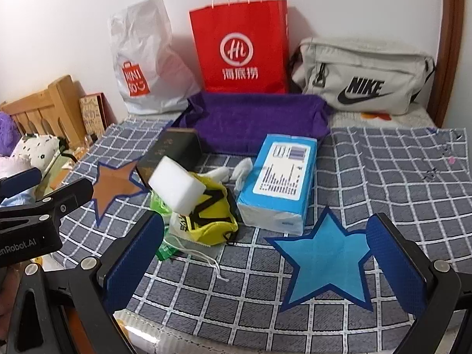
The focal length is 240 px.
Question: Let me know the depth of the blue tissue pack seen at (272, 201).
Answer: It's 30.2 centimeters away.

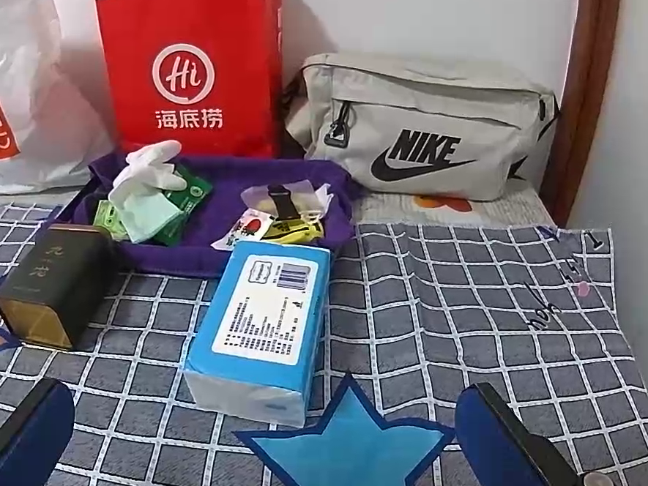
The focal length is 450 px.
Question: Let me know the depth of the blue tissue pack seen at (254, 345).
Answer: It's 32.7 centimeters away.

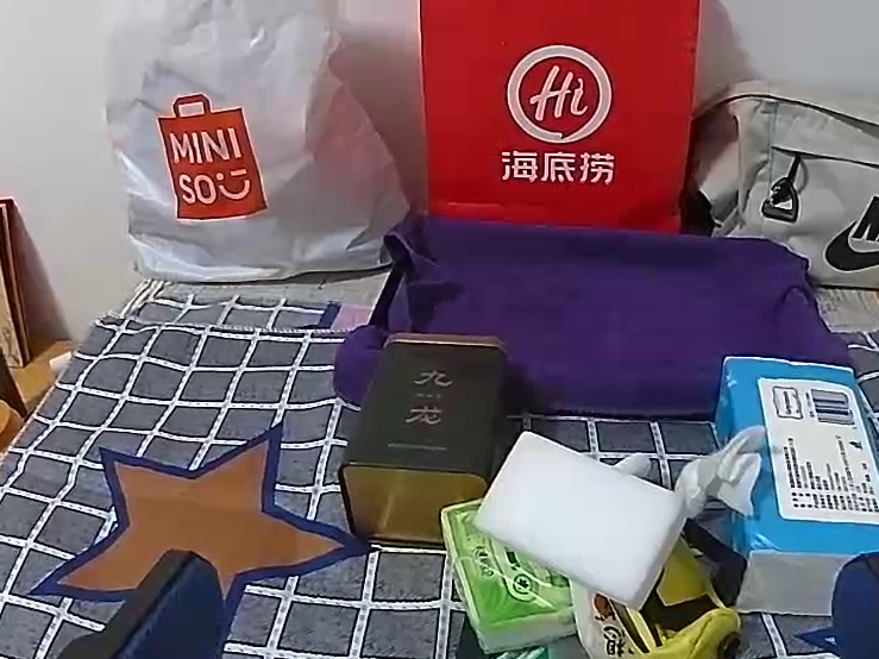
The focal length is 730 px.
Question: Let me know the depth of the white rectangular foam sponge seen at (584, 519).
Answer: It's 29.8 centimeters away.

